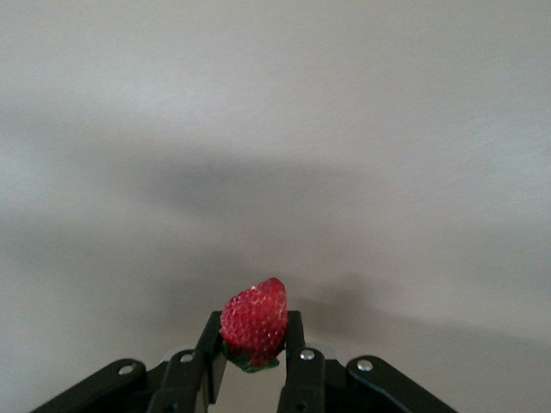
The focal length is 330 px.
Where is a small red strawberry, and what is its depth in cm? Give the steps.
Location: (253, 318)
Endpoints: (253, 286), (253, 371)
Apparent span = 371 - 286 = 85 px
Real span ≈ 3.3 cm
Distance = focal length * real span / apparent span = 330 * 3.3 / 85 = 12.8 cm
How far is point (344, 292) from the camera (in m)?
0.196
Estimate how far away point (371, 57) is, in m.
0.178
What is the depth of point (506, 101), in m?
0.162
